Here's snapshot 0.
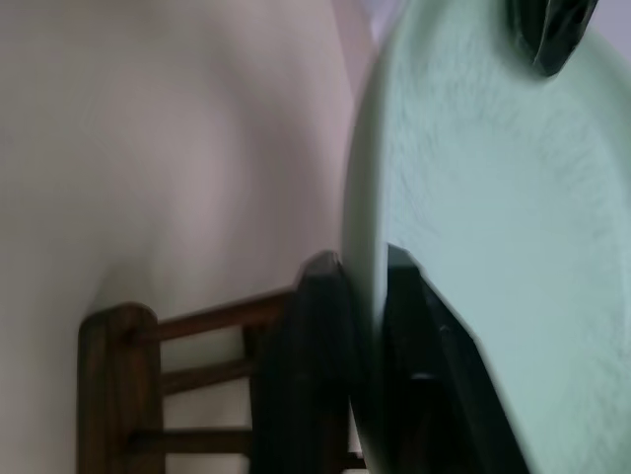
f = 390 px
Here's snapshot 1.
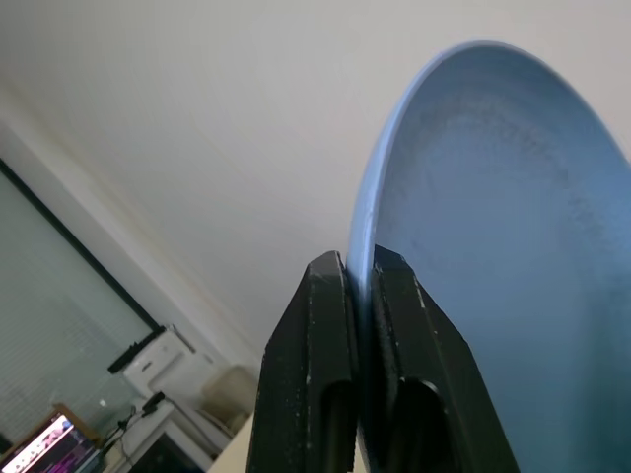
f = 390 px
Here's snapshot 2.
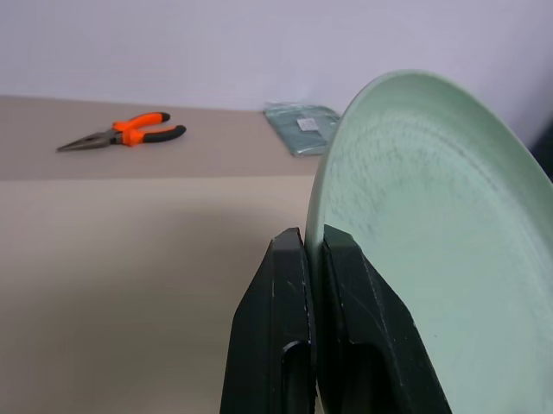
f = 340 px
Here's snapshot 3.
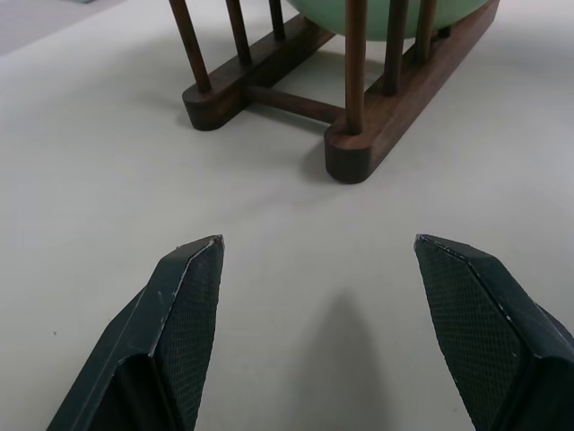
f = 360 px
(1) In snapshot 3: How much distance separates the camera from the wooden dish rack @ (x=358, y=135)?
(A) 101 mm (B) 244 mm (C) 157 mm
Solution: C
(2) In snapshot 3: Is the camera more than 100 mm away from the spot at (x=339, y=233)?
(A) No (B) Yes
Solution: B
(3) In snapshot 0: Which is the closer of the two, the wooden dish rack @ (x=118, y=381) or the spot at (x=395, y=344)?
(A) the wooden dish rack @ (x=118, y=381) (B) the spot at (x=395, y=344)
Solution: B
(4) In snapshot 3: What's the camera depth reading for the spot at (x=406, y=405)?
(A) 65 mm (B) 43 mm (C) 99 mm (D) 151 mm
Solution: C
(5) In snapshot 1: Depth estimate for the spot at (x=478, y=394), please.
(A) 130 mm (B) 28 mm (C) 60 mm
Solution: C
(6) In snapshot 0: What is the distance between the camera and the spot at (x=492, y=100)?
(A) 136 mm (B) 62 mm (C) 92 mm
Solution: A
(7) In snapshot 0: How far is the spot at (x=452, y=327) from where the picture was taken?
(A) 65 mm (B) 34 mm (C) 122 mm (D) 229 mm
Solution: A
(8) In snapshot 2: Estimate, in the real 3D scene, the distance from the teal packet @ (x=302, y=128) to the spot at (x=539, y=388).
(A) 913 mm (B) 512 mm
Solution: B
